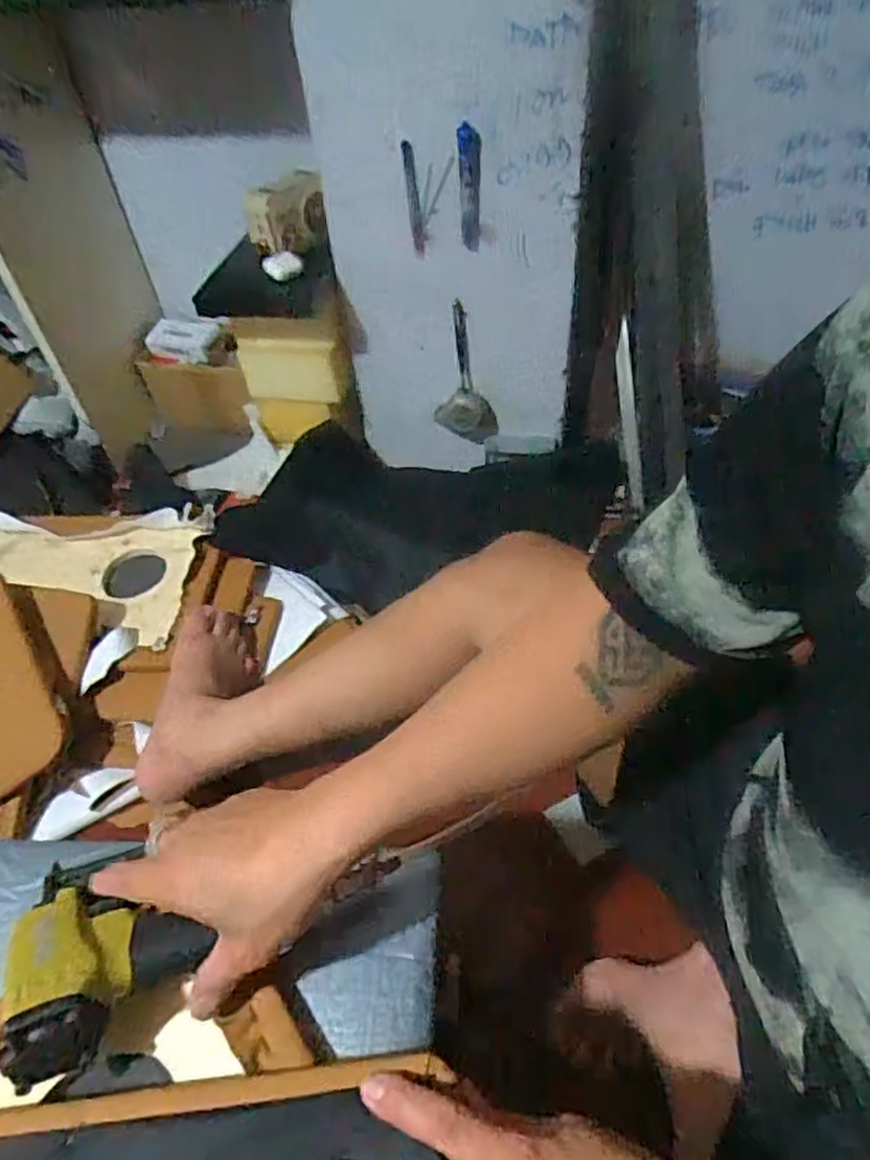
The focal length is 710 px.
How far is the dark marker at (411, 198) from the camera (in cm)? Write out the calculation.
Edges: (406, 139), (421, 255)
True span across the line of sight ≈ 14.2 cm
Span in pixels = √((421 − 406)² + (255 − 139)²) = 117 px
Distance from the camera = focal length × true span / span in pixels = 710 × 14.2 / 117 = 86.2 cm
